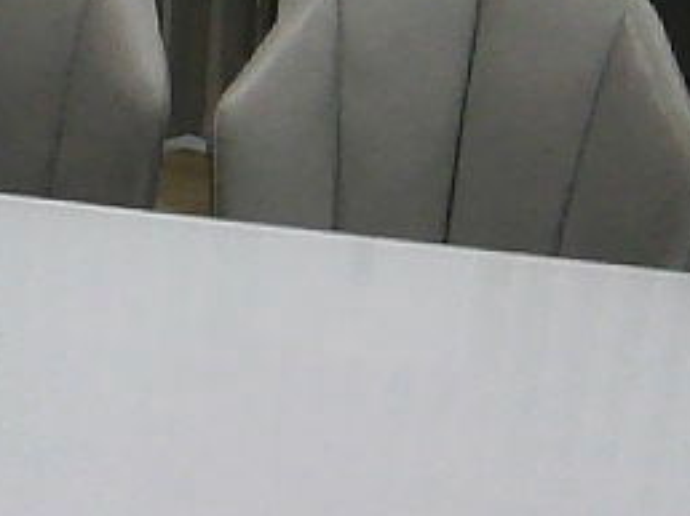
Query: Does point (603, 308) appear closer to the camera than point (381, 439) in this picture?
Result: Nope.
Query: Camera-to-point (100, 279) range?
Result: 786 millimetres.
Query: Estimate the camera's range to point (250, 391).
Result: 654 millimetres.
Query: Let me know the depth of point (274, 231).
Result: 905 millimetres.
